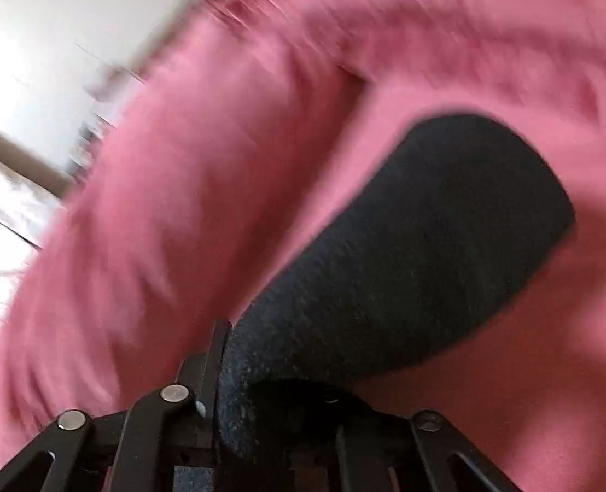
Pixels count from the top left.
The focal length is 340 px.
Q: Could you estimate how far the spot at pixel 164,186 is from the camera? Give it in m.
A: 0.298 m
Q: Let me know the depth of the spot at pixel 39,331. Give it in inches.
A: 10.4 in
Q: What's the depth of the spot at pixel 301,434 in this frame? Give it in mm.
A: 68 mm
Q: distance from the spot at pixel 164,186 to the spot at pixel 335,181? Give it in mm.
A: 172 mm
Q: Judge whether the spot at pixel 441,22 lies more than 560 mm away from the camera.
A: No
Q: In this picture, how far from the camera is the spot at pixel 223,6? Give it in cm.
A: 39.0 cm
